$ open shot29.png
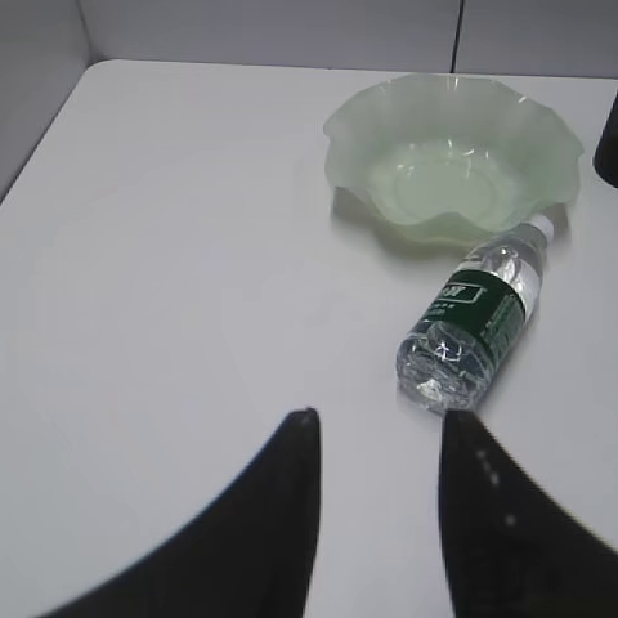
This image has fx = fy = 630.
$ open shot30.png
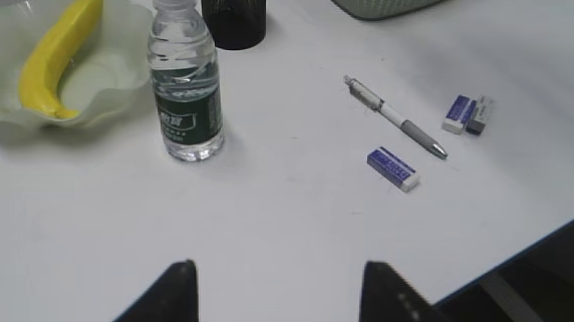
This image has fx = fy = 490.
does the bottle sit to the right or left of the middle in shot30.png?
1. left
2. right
1. left
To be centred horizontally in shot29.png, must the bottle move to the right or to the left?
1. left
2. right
1. left
